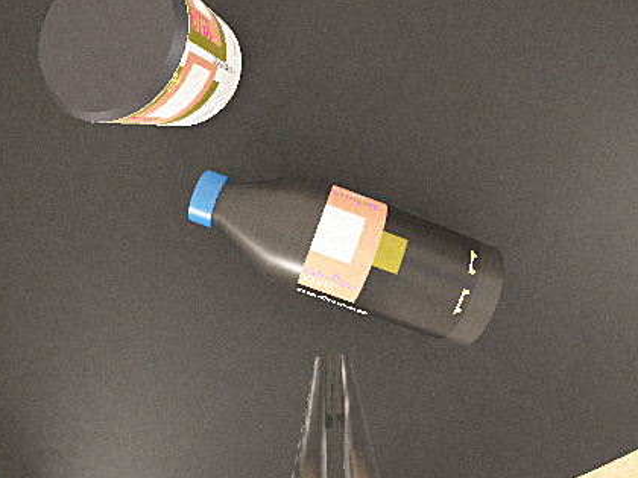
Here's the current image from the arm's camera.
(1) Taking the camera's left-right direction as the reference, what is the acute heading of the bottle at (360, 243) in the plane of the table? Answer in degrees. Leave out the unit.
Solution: 20
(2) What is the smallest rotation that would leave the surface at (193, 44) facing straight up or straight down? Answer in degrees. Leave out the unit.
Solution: 90
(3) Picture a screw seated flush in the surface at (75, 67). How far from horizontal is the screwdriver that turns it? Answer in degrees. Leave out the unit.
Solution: 90
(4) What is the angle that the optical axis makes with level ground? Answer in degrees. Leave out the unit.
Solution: 78
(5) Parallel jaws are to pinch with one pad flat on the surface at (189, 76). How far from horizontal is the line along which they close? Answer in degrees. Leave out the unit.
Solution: 0
